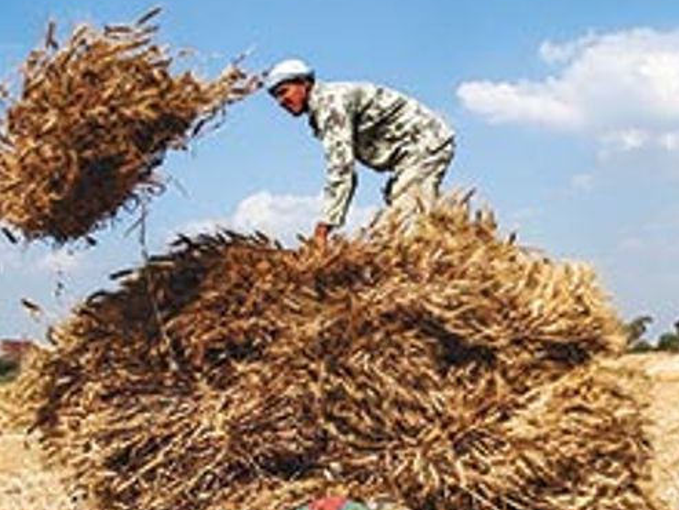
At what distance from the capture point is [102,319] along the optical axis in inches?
206

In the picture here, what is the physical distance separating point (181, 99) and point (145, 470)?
1900mm

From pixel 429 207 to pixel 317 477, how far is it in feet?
5.76

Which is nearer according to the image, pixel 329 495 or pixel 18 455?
pixel 329 495

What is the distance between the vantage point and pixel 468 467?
15.9 ft

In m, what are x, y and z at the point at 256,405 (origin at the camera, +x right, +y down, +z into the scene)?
(-0.42, 0.77, 4.93)

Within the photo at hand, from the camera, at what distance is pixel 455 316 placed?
4967mm

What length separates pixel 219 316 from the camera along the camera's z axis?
501 centimetres

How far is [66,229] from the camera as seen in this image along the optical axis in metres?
4.64

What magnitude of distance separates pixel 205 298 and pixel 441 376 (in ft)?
4.21

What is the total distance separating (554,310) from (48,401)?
2823 millimetres

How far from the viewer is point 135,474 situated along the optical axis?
199 inches

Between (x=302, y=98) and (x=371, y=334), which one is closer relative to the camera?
(x=371, y=334)

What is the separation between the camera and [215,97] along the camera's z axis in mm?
4801

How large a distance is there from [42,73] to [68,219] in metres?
0.66

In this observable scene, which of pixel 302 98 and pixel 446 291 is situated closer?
pixel 446 291

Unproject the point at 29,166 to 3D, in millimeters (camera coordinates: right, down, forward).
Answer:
(-1361, -384, 4334)

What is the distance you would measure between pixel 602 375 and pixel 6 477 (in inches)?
472

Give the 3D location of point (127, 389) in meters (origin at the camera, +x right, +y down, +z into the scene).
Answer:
(-1.12, 0.71, 5.13)

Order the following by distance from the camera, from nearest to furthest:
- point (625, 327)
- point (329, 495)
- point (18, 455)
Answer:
point (329, 495), point (625, 327), point (18, 455)

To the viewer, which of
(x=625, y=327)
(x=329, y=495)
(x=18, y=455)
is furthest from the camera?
(x=18, y=455)

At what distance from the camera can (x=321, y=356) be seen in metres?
4.96

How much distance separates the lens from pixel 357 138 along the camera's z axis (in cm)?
649
